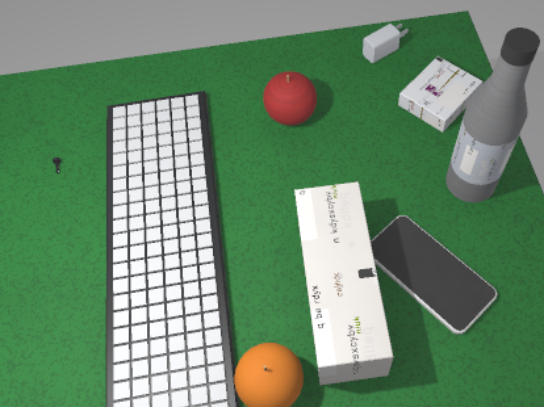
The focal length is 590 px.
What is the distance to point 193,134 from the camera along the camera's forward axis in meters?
0.752

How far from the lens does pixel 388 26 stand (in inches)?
31.23

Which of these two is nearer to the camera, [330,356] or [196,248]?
[330,356]

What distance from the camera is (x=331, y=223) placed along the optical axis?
60.8 cm

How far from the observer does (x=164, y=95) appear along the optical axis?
81.2 cm

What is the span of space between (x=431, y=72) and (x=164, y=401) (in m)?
0.512

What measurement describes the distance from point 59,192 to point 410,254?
1.421 ft

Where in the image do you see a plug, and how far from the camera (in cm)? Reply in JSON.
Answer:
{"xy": [383, 42], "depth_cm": 78.2}

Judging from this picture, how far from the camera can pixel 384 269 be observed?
2.114 feet

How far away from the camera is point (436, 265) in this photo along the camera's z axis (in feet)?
2.094

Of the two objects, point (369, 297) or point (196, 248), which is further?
point (196, 248)

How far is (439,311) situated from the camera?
0.612m

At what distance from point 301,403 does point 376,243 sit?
0.634 feet

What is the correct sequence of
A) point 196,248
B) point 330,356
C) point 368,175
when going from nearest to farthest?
point 330,356, point 196,248, point 368,175

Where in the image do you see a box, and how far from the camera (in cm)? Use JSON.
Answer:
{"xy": [439, 93], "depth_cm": 73.9}

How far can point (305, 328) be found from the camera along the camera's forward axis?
0.626 m

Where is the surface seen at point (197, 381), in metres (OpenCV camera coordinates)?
(-0.074, 0.178, 0.593)

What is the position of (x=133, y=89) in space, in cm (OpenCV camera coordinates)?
(-18.8, -15.5, 82.2)

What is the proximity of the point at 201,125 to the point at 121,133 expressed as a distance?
101 mm

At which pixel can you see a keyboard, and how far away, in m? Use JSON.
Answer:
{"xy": [164, 278], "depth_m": 0.658}
